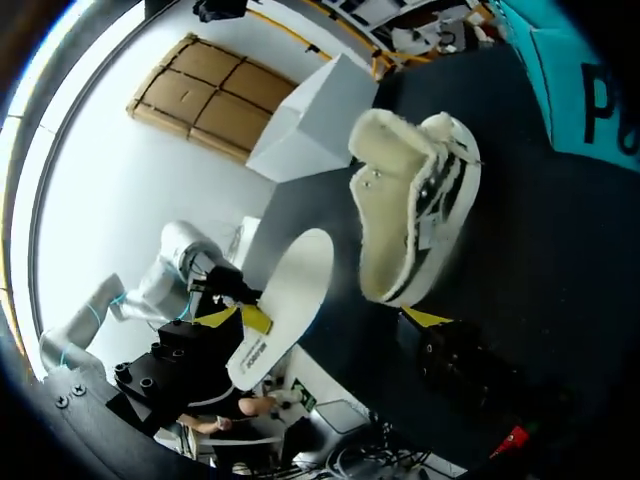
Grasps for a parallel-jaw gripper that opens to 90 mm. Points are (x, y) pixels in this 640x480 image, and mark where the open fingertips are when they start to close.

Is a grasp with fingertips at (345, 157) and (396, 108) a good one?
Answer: No

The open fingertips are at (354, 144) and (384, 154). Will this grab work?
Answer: Yes

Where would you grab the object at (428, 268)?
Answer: [[350, 172], [411, 119]]

